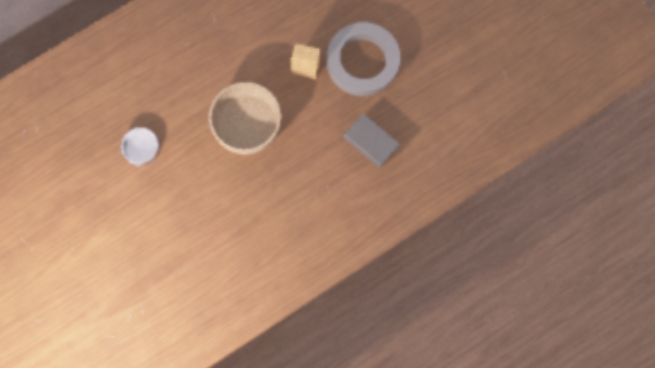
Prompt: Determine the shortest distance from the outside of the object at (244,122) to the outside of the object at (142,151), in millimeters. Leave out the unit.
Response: 89

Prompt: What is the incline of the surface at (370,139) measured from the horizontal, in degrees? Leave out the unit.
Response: 1

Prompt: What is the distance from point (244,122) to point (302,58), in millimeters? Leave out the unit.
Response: 140

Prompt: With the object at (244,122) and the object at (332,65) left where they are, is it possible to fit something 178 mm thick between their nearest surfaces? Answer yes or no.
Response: no

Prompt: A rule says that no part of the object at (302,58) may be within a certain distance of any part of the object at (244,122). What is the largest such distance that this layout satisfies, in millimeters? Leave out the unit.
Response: 57

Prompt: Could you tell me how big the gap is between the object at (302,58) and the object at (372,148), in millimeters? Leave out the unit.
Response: 97

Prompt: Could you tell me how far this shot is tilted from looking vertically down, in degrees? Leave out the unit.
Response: 10

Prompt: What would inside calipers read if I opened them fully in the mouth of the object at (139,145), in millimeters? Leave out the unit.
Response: 53

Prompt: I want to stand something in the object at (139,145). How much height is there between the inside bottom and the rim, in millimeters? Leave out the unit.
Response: 22

